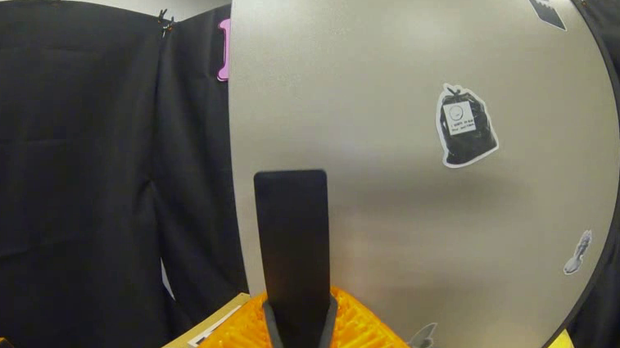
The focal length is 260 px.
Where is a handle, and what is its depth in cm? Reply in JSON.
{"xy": [291, 237], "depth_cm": 11.8}
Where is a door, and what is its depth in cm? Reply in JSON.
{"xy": [417, 164], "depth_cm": 14.6}
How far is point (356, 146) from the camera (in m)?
0.150
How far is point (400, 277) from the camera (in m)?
0.152
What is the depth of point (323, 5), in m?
0.144
